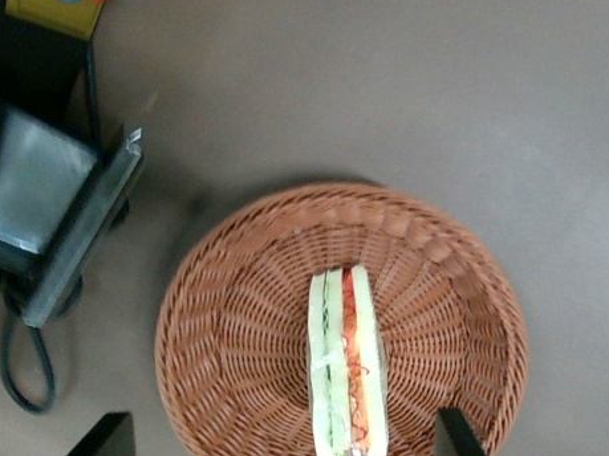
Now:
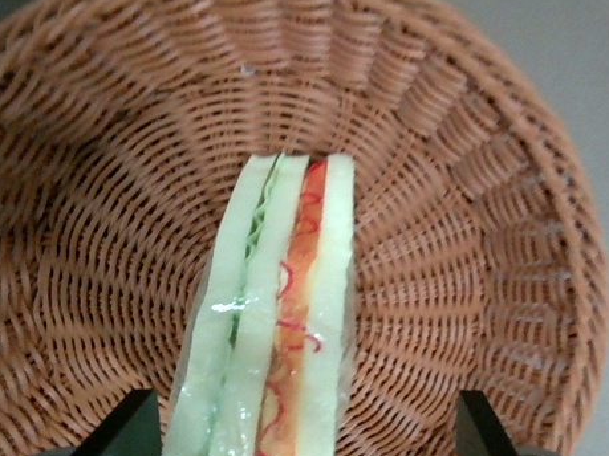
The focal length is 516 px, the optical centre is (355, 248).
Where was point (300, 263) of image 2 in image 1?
[350, 332]
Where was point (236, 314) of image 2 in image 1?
[327, 365]
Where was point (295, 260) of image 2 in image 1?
[347, 332]
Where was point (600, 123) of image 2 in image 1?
[503, 193]
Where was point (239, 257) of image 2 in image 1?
[321, 335]
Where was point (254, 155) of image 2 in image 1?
[314, 275]
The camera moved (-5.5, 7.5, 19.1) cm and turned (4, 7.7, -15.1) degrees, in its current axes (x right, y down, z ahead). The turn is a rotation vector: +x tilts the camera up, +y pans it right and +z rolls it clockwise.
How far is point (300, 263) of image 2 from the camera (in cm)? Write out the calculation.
Match in image 1: (350, 332)
Lens distortion: small
Corrected for the turn = (350, 332) rotated by (-4, -7.7, 15.1) degrees = (253, 357)
Shift in y = 357 - 263 = 94 px
Pixels from centre = 357 - 248 = 109 px
Depth = (focal length * move down - pixels from centre * move ahead) / shift = (516 * 7.5 - 109 * 19.1) / 94 = (3870 - 2081.9) / 94 = 1788.1 / 94 = 19.0 cm
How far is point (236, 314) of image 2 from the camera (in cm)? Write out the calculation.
Match in image 1: (327, 365)
Lens distortion: small
Corrected for the turn = (327, 365) rotated by (-4, -7.7, 15.1) degrees = (220, 385)
Shift in y = 385 - 314 = 71 px
Pixels from centre = 385 - 248 = 137 px
Depth = (focal length * move down - pixels from centre * move ahead) / shift = (516 * 7.5 - 137 * 19.1) / 71 = (3870 - 2616.7) / 71 = 1253.3 / 71 = 17.7 cm
